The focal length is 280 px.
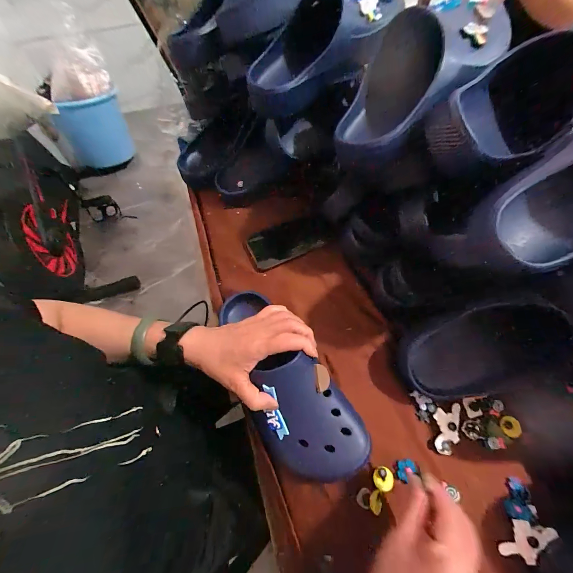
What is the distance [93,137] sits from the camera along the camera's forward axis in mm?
1346

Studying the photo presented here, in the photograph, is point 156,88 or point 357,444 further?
point 156,88

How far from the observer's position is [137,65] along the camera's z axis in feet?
4.560

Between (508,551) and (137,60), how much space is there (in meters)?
1.990

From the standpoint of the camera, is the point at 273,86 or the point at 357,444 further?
the point at 273,86

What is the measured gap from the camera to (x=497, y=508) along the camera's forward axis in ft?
1.094

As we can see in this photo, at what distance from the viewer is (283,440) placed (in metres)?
0.323

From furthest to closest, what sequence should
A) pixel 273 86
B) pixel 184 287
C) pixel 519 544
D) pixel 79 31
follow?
pixel 79 31
pixel 184 287
pixel 273 86
pixel 519 544

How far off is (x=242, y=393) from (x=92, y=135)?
1.570 meters

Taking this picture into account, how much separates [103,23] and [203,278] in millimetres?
1222

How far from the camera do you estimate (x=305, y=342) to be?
32.2cm

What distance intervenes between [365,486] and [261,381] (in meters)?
0.178

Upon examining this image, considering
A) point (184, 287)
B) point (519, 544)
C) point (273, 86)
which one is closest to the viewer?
point (519, 544)

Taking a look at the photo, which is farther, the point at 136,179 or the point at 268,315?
the point at 136,179

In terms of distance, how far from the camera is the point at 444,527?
23.5 cm

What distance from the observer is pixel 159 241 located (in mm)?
1296

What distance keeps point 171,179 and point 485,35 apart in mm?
1463

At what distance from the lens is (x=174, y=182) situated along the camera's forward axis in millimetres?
1489

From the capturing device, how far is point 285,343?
0.318 m

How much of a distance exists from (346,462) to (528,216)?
305 mm

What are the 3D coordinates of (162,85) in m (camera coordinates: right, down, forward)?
(-0.642, -1.041, 1.468)

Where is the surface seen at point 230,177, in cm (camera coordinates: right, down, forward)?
(-10.7, -20.7, 54.2)

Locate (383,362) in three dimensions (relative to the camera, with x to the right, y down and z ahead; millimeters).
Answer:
(138, 108, 403)
